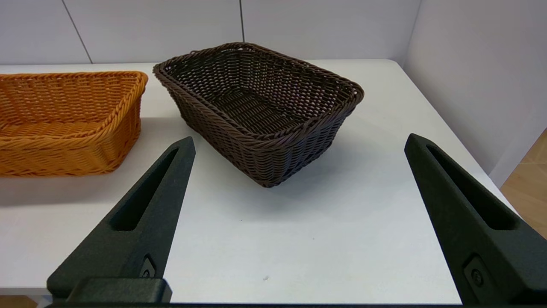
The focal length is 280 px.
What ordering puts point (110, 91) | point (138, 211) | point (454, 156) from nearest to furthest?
1. point (138, 211)
2. point (454, 156)
3. point (110, 91)

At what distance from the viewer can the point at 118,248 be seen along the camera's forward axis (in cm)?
7.1

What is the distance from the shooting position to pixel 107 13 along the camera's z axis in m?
0.657

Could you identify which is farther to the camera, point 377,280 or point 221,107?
point 221,107

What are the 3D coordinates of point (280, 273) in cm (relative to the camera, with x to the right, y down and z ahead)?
(0.7, 11.6, 27.2)

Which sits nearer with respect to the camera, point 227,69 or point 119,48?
point 227,69

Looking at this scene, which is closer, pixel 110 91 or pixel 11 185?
pixel 11 185

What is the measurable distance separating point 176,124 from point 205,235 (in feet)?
0.839

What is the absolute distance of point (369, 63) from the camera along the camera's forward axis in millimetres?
687

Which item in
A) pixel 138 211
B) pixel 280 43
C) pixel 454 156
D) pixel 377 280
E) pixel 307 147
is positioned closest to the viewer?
pixel 138 211

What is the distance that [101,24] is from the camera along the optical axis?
26.60 inches

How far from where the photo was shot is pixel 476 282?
0.078 metres

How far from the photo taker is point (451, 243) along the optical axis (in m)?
0.089

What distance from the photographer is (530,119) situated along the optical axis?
1.168 ft

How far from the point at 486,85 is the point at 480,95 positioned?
0.018 m

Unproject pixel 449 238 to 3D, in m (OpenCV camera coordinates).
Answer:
(0.058, 0.027, 0.090)

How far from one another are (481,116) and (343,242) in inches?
13.18

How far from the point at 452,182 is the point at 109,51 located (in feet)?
2.785

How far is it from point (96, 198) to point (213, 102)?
0.818 ft

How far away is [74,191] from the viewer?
0.369 metres

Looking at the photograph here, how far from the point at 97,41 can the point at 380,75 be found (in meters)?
0.712

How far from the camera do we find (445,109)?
539 millimetres

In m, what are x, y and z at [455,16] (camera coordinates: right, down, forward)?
(0.331, -0.254, 0.500)
